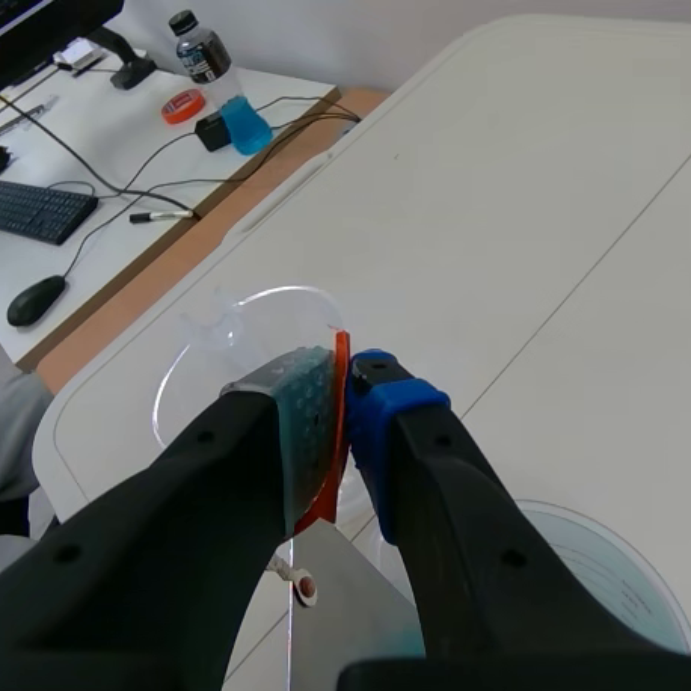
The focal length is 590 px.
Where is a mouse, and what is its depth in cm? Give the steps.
Location: (33, 302)
Endpoints: (11, 325), (59, 277)
Apparent size = sqrt((59 - 11)^2 + (325 - 277)^2) = 68 px
Physical size: about 10.4 cm
Depth = focal length * physical size / apparent size = 590 * 10.4 / 68 = 90.2 cm
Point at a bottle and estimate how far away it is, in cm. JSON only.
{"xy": [201, 52], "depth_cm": 87.5}
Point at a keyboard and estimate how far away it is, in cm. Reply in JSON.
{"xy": [33, 211], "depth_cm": 114.7}
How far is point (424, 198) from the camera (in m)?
0.42
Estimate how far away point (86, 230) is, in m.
1.05
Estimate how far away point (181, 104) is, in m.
1.22
